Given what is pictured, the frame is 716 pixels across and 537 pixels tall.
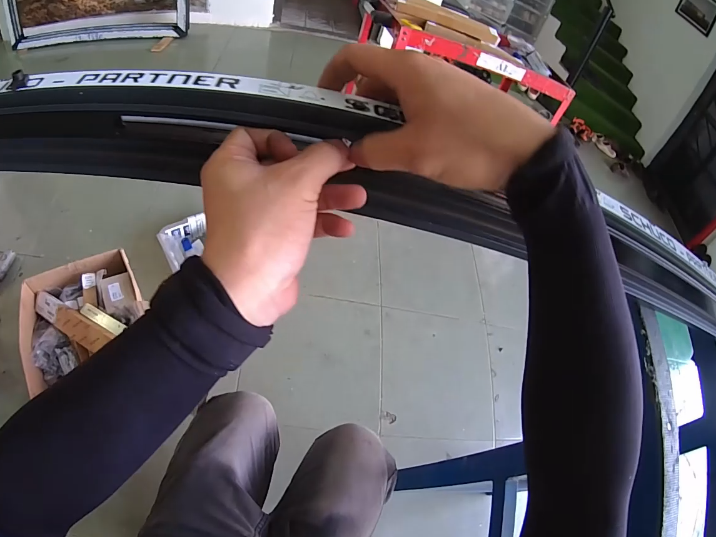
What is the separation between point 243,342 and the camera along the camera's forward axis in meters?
0.191

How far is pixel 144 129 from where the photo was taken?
24.3cm

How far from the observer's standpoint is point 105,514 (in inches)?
24.69

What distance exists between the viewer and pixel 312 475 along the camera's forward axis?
572 mm

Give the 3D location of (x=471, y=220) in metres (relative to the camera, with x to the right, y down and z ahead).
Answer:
(0.095, -0.041, 0.309)

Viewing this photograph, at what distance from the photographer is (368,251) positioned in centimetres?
132.1

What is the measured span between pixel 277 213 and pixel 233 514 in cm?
50.1

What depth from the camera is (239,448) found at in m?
0.564

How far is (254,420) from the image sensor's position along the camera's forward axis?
24.80 inches

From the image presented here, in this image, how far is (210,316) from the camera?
0.174 metres

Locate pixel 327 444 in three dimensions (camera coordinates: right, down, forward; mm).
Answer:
(-43, 307, 628)

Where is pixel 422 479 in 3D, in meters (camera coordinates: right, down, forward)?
(0.136, 0.372, 0.623)

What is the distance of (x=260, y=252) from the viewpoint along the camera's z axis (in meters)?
0.185
